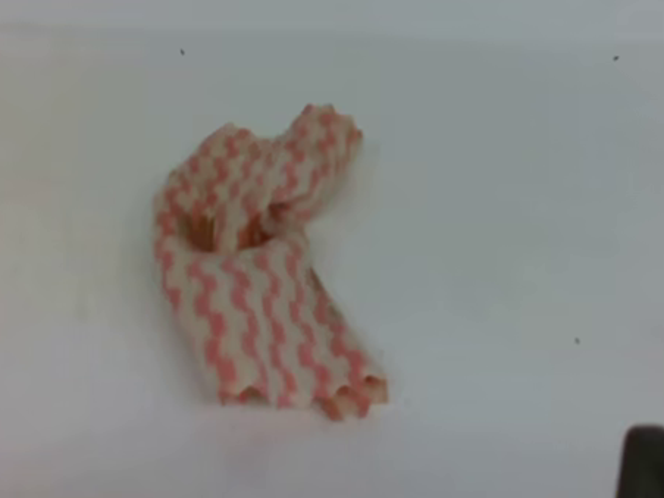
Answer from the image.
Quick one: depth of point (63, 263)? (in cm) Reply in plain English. Measured from the camera, point (63, 263) is 39.9 cm away.
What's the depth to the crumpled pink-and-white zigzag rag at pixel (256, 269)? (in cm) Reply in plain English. Relative to the camera, the crumpled pink-and-white zigzag rag at pixel (256, 269) sits at a depth of 35.9 cm.
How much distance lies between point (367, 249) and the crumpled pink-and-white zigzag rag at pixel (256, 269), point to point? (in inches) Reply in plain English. From point (367, 249) to the crumpled pink-and-white zigzag rag at pixel (256, 269) it is 3.1 in.
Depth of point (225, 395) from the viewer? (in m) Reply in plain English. In this image, the depth of point (225, 395) is roughly 0.318 m.
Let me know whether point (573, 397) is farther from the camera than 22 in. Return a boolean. false
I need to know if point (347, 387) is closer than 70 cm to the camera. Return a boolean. true
